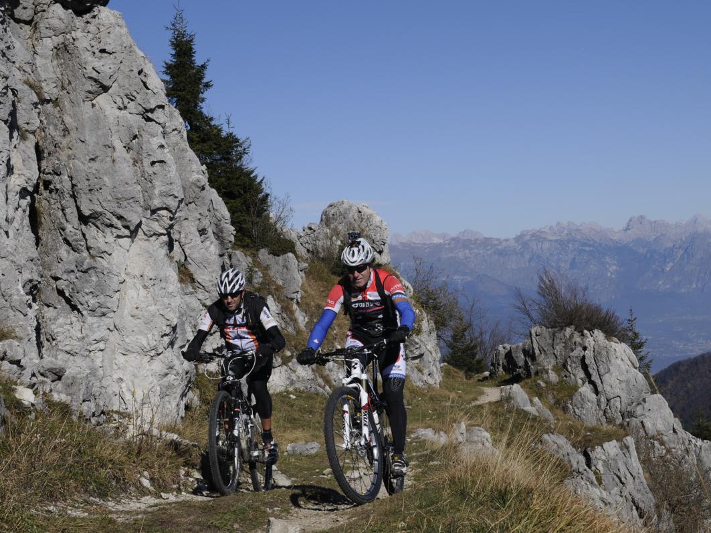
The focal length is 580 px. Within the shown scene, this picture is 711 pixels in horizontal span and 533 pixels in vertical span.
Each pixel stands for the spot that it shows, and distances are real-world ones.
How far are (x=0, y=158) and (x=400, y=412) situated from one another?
781 cm

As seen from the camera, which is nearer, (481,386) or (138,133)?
(138,133)

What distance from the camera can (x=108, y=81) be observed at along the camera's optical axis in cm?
1253

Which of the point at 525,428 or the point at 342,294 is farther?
the point at 525,428

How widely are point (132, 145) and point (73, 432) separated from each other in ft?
24.3

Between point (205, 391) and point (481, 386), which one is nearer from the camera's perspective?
point (205, 391)

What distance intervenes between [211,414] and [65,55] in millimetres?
9237

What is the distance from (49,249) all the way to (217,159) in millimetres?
20337

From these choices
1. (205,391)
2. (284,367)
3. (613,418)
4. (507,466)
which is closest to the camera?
(507,466)

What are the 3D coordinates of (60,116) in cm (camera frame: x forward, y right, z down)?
(1207, -614, -312)

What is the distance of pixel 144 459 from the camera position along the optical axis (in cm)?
756

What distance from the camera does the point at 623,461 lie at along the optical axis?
1760 cm

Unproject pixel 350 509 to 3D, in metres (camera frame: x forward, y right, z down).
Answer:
(6.15, -0.05, 2.59)

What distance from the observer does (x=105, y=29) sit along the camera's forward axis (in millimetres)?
12708

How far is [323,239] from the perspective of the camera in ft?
125

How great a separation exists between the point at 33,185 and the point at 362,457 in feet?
28.0

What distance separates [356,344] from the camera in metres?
6.86

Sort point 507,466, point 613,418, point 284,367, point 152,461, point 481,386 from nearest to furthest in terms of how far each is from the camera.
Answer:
point 507,466 < point 152,461 < point 284,367 < point 613,418 < point 481,386

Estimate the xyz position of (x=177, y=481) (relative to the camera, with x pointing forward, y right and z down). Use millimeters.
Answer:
(7793, -2393, 2898)

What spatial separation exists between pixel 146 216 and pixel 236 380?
6733mm

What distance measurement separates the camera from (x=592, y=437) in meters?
20.0

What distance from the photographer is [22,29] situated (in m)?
12.0

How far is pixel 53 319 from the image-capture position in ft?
37.0
